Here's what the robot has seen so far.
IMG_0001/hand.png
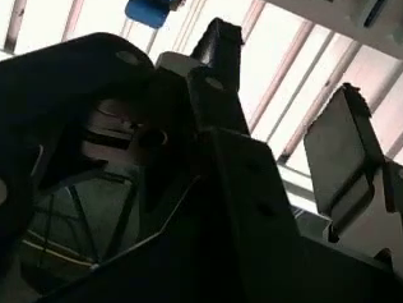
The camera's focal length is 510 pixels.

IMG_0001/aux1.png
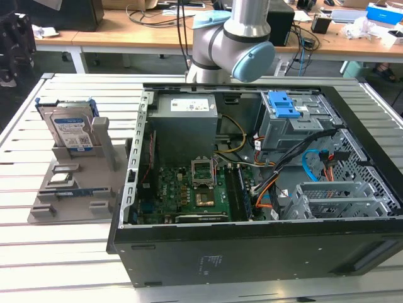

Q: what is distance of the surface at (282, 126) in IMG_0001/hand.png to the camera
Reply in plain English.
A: I'd say 42 cm.
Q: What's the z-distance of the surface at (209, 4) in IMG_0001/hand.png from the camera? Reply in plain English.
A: Depth: 36 cm.
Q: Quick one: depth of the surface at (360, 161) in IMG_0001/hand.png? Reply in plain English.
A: 12 cm or so.
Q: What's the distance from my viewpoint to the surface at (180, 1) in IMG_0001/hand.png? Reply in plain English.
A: Around 21 cm.
